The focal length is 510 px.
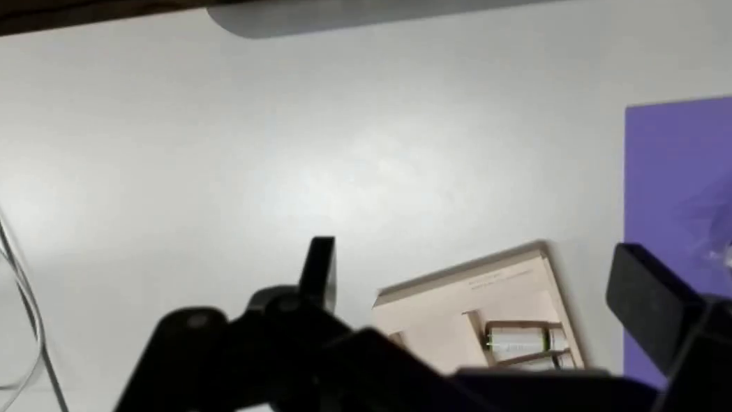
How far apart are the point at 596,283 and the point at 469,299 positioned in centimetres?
13.0

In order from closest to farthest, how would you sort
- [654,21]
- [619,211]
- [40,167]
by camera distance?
[654,21] → [619,211] → [40,167]

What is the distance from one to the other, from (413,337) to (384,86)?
10.74 inches

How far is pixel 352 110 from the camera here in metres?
0.50

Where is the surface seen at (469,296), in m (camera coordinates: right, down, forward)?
(0.104, 0.091, 0.512)

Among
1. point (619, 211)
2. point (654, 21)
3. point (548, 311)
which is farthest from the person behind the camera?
point (548, 311)

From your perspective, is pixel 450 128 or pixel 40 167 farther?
pixel 40 167

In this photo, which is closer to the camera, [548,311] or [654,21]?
[654,21]

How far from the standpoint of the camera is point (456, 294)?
51.4 centimetres

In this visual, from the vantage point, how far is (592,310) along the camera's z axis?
0.52m

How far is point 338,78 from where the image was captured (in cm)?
49.7

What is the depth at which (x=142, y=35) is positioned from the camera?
0.52 m

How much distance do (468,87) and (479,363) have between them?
29.8 centimetres

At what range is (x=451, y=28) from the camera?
1.525 feet

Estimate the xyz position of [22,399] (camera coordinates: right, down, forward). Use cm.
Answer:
(-46.5, 26.2, 71.1)

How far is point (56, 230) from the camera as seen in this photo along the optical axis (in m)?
0.61

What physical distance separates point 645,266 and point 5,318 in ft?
2.52

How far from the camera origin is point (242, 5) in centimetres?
49.3

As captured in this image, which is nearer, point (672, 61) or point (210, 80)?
point (672, 61)

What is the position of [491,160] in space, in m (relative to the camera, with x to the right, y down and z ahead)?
(0.122, -0.044, 0.495)

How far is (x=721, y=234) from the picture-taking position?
1.558ft

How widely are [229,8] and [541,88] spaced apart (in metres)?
0.31

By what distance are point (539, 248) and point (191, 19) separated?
0.41 meters
